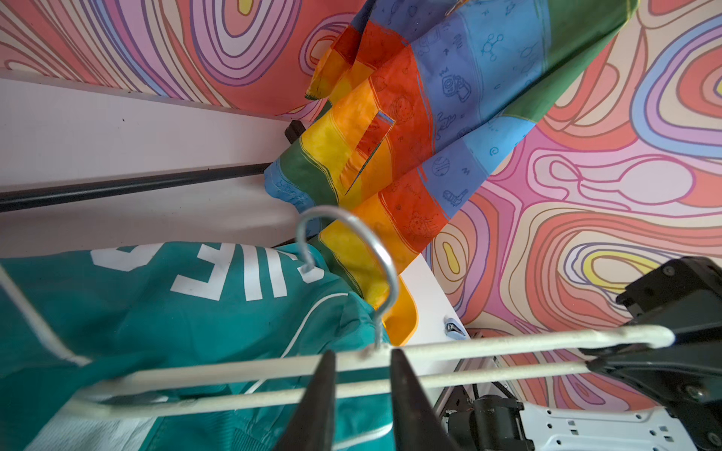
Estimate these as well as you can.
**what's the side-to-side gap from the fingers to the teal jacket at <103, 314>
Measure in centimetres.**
Maybe 15 centimetres to the left.

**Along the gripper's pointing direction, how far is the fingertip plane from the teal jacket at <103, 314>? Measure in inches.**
2 inches more.

